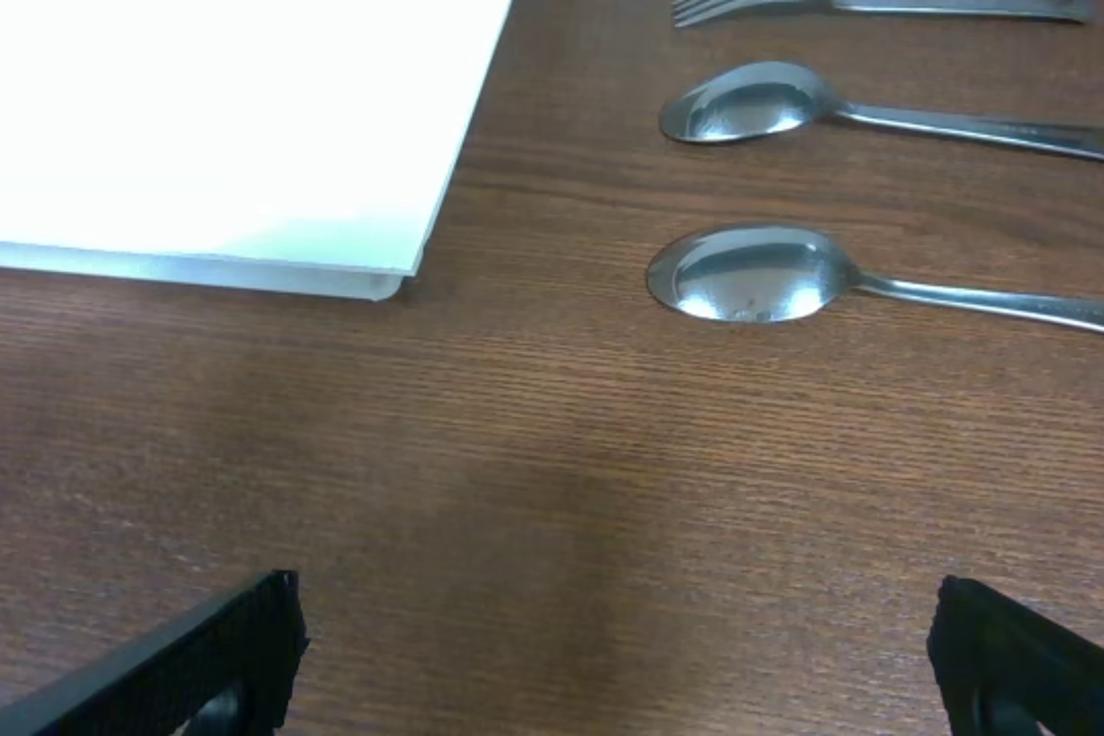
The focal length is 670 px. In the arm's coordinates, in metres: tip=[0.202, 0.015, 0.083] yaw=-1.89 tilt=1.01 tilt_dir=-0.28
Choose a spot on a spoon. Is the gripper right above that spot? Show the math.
Spoon: at (745, 272)
Spot straight below the gripper: (629, 693)
Gap right in the picture ≈ 0.042 m
Gap up in the picture ≈ 0.134 m
Picture right, in the arm's axes = (cos(yaw), sin(yaw)) = (cos(-1.89), sin(-1.89)) = (-0.314, -0.949)
Picture up, in the arm's axes = (-sin(yaw), cos(yaw)) = (0.949, -0.314)
Move = gap right · picture right + gap up · picture up = 0.042 · (-0.314, -0.949) + 0.134 · (0.949, -0.314) = (0.114, -0.082) m
New position = tip + move = (0.202, 0.015) + (0.114, -0.082) = (0.316, -0.067) m
Distance to move = √(0.114² + (-0.082)²) = 0.140 m
Lined up (within 0.02 m)? 0.140 ≥ 0.02, so no
